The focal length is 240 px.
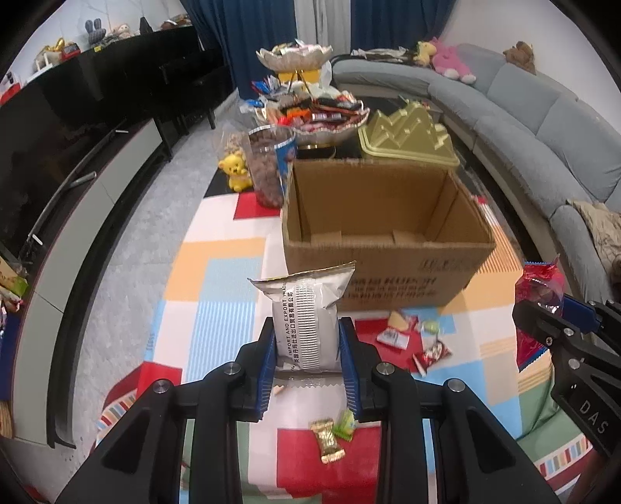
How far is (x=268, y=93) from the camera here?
733 mm

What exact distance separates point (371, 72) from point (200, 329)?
1937mm

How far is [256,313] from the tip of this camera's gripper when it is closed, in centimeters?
22.9

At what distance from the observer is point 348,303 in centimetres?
30.2

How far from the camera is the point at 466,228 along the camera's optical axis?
262mm

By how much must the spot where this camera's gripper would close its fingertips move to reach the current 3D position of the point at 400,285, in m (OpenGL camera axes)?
(0.106, 0.009, -0.129)

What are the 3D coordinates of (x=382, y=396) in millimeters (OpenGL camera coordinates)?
(24, -43, -66)

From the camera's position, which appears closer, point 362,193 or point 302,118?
point 362,193

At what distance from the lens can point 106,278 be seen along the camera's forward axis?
908 mm

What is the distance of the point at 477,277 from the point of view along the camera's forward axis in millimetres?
349

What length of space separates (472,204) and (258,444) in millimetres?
411

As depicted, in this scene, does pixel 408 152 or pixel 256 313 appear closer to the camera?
pixel 256 313

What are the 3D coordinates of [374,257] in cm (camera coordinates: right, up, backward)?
(6.1, 0.5, -21.2)

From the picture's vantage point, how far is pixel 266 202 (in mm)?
452

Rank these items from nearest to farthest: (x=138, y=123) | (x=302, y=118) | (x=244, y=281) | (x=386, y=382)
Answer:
(x=386, y=382), (x=244, y=281), (x=302, y=118), (x=138, y=123)

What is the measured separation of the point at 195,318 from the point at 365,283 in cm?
26.4

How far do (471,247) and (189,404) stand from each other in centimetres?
24.8

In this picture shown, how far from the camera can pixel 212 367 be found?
0.298m

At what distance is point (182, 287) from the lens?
376mm

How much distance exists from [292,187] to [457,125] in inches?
60.04

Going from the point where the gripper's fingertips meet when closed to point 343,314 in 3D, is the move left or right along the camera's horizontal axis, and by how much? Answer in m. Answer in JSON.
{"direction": "right", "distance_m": 0.050}

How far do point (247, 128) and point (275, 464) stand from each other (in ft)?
2.202

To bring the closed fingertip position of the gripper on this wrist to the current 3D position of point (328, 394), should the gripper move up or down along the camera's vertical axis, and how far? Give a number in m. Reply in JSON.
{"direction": "down", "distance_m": 0.133}

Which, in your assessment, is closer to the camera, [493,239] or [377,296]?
[493,239]

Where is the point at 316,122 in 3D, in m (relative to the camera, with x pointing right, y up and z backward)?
(0.018, 0.312, -0.463)

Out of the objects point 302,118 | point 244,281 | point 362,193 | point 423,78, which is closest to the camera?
point 362,193

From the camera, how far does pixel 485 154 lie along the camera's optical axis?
931mm
